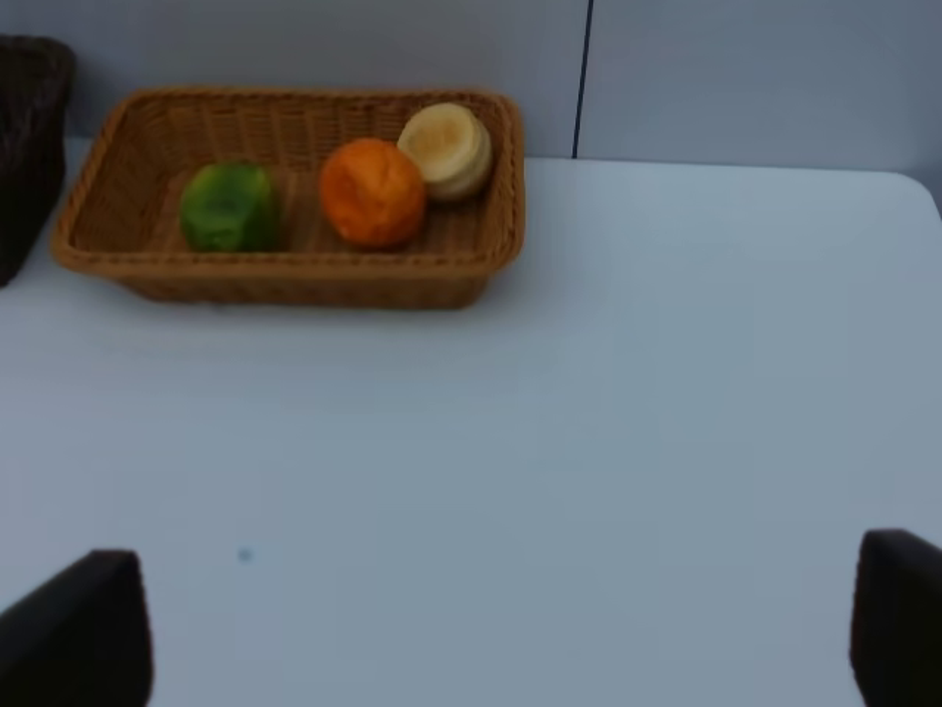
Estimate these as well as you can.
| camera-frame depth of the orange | 588 mm |
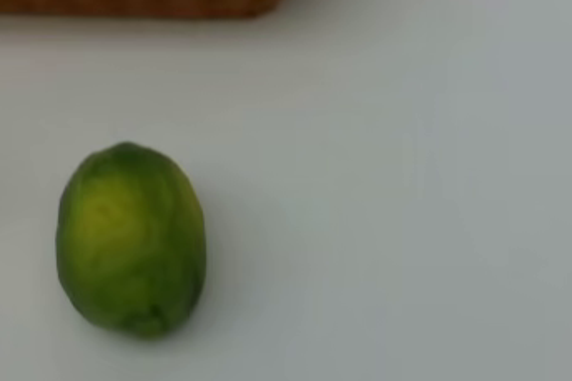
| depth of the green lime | 372 mm |
